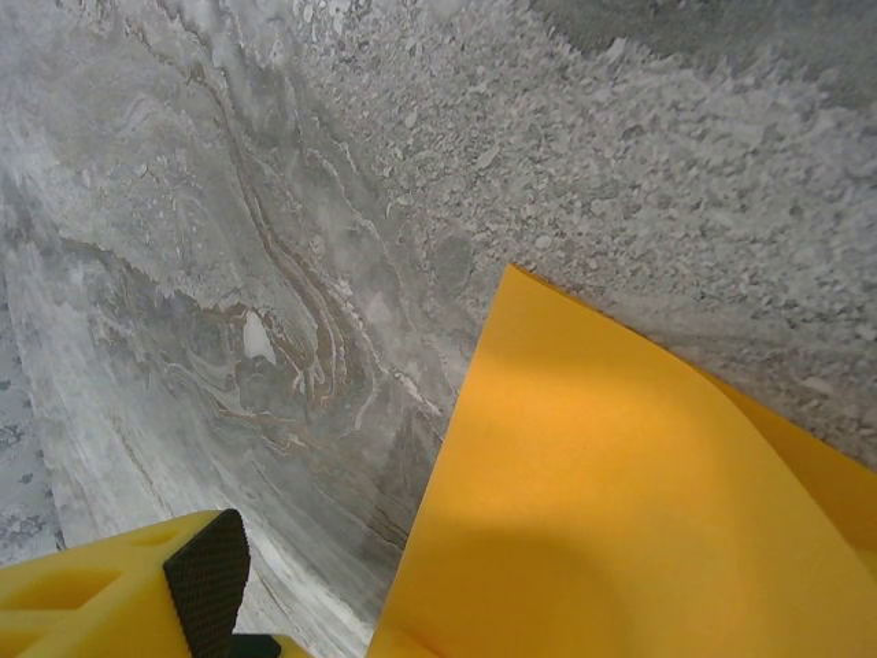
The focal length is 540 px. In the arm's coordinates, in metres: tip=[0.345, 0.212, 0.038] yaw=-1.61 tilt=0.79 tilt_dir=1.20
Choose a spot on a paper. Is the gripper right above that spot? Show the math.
Paper: pixel (622, 501)
Going straight down, the gripper lands at: (530, 480)
Gap right in the image ~ 0.020 m
Gap up in the image ~ 0.003 m
Image right, in the arm's axes = (cos(yaw), sin(yaw)) = (cos(-1.61), sin(-1.61)) = (-0.039, -0.999)
Image up, in the arm's axes = (-sin(yaw), cos(yaw)) = (0.999, -0.039)
Move = gap right * image right + gap up * image up = 0.020 * (-0.039, -0.999) + 0.003 * (0.999, -0.039) = (0.002, -0.020) m
Target = tip + move = (0.345, 0.212) + (0.002, -0.020) = (0.347, 0.192) m
Distance to move = sqrt(0.002**2 + (-0.020)**2) = 0.02010 m
Lined up (within 0.02 m)? 0.02010 >= 0.02, so no
